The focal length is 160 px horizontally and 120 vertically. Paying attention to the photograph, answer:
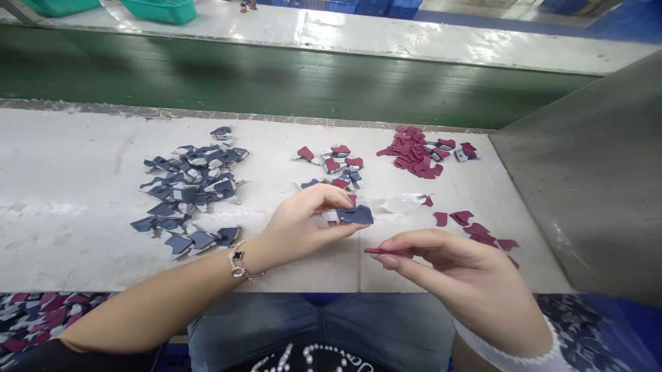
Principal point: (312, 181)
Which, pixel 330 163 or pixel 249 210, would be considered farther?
pixel 330 163

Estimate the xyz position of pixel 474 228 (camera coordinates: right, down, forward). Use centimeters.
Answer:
(29.1, 11.1, 29.1)

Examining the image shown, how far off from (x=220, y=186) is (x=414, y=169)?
0.369 meters

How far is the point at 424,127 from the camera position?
39.3 cm

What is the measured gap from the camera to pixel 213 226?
26.4cm

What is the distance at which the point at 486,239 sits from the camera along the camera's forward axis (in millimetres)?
284

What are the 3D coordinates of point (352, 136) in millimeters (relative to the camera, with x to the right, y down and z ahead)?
(89, -134, 366)

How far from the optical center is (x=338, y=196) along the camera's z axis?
16.7 centimetres

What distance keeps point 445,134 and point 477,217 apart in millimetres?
253

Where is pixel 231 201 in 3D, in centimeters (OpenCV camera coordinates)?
(-13.6, 4.2, 26.9)

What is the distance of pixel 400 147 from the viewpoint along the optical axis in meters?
0.350

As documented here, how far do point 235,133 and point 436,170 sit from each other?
43.8cm

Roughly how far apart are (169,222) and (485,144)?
26.77 inches

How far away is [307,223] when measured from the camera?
0.160 meters

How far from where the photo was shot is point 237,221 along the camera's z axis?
0.270 metres

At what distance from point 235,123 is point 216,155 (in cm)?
13.5

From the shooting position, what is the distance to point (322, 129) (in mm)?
369

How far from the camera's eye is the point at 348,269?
24.6 centimetres

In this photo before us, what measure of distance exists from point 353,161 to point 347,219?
0.185 metres
